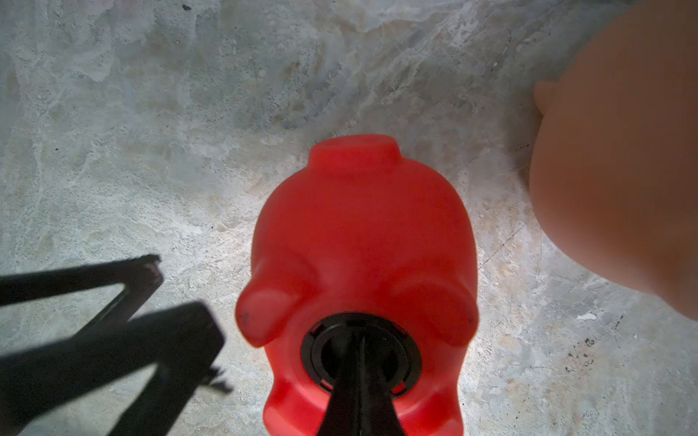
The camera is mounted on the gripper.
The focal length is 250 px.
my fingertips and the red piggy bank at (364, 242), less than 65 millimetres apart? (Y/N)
Y
